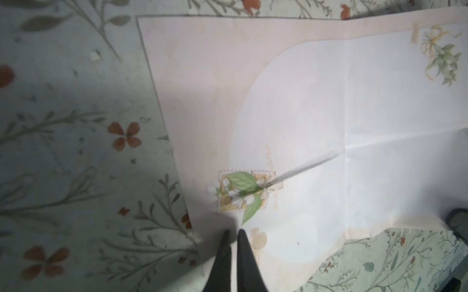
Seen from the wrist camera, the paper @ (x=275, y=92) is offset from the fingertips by 26 mm right.
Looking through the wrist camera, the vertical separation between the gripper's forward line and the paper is 70 mm up.
